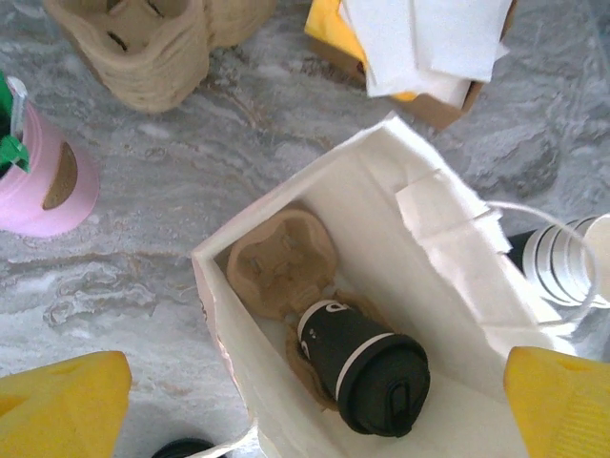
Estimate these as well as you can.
Should a centred tool travel towards or away from the left side of the frame to grab the paper bag near (422, 245)?
away from
To move the paper bag near (422, 245) closer to the middle of the picture, which way would it have to go, left or right?
left
